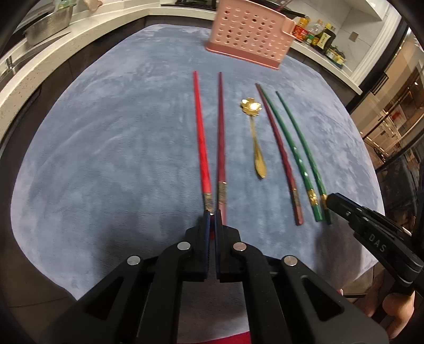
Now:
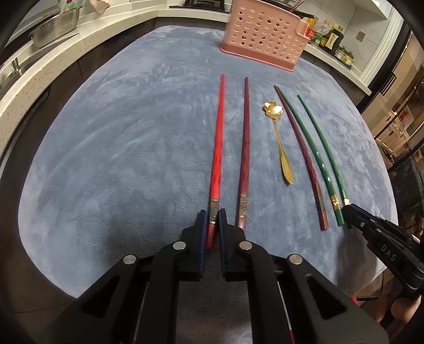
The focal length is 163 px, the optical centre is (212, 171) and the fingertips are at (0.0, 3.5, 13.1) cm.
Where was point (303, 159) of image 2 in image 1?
[278, 155]
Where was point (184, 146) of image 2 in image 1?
[159, 142]
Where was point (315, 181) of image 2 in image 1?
[290, 176]
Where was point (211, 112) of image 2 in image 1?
[188, 109]
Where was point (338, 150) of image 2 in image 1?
[318, 147]
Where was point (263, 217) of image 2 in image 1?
[232, 210]
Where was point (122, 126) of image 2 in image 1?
[104, 124]
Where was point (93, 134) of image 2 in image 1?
[79, 132]
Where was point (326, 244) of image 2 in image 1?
[302, 239]
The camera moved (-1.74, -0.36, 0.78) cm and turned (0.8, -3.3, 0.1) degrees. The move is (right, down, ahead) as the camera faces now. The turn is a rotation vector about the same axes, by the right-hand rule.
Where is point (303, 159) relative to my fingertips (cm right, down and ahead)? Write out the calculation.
Match in image 1: (278, 155)
Lens distortion: too large to triangulate
Depth ~ 17.3 cm
Right of the camera ~ 10.8 cm
Down from the camera ~ -1.4 cm
Offset = (right, down, depth) - fingertips = (10.8, -1.4, 17.3) - (0.0, 3.5, 13.1) = (10.8, -4.9, 4.2) cm
Would closing now pinch that exact spot? no
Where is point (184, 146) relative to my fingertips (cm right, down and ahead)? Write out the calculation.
Match in image 1: (159, 142)
Lens distortion: too large to triangulate
Depth ~ 15.1 cm
Right of the camera = (x - centre x) * depth / focal length = (184 - 212) * 15.1 / 163 = -2.6 cm
Down from the camera = (y - centre y) * depth / focal length = (146 - 171) * 15.1 / 163 = -2.3 cm
Offset = (right, down, depth) - fingertips = (-2.6, -2.3, 15.1) - (0.0, 3.5, 13.1) = (-2.6, -5.8, 2.0) cm
Would closing now pinch that exact spot? no
